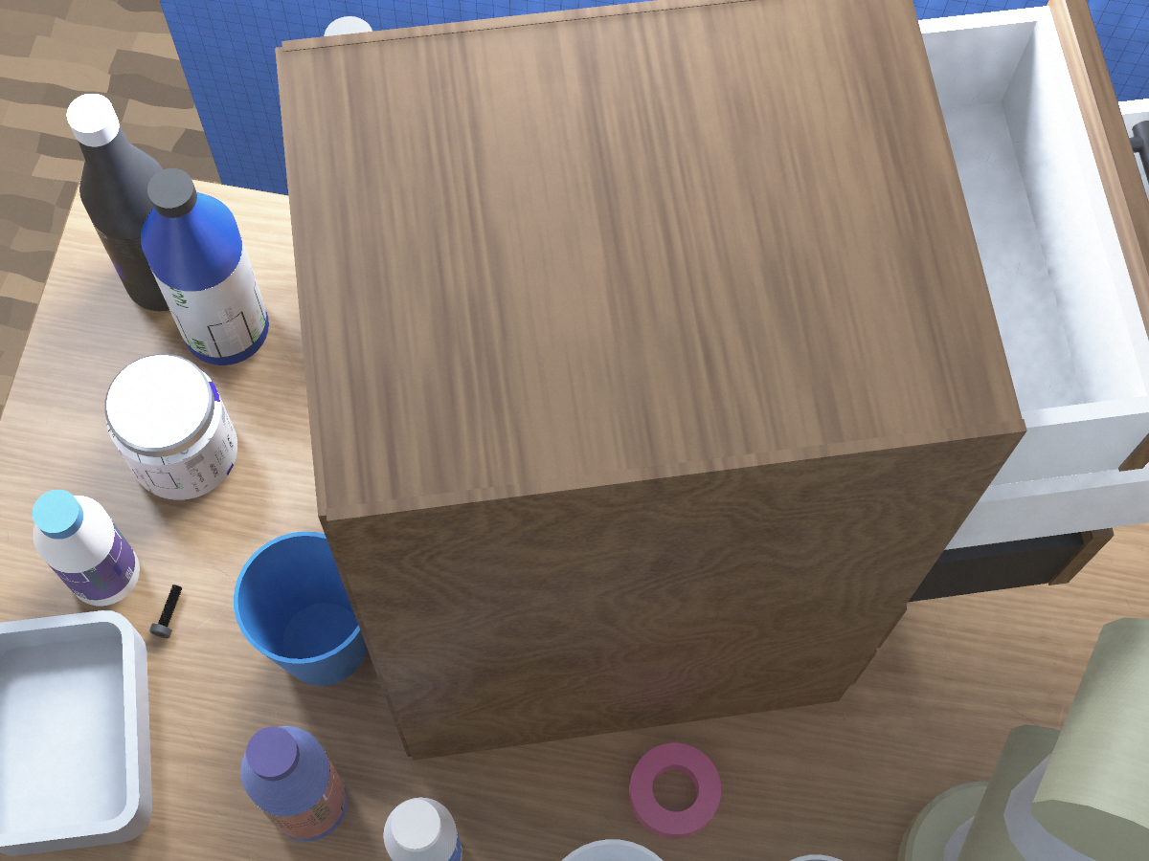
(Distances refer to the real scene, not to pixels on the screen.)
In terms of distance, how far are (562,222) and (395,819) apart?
1.453ft

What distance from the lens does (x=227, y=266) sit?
1174 mm

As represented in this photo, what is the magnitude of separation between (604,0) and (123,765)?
0.704 m

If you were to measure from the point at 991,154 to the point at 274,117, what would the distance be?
0.920m

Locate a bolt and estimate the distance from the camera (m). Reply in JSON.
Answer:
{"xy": [167, 614], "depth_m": 1.211}

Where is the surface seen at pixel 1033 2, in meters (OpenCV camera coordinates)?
(0.349, -0.325, 1.294)

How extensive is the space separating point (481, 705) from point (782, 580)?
25.3 centimetres

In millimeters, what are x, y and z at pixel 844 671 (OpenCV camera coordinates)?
(178, 158, 1119)

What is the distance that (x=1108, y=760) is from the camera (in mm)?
766

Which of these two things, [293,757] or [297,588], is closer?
[293,757]

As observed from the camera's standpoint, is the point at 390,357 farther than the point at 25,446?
No

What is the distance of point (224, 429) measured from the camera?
1.214 m

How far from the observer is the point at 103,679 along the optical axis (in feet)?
3.936

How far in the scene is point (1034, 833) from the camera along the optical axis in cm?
91.7

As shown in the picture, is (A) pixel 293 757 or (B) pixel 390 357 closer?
(B) pixel 390 357

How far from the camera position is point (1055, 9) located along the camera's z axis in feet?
2.762

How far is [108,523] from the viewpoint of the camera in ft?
3.771

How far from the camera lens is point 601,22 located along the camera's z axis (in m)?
0.812
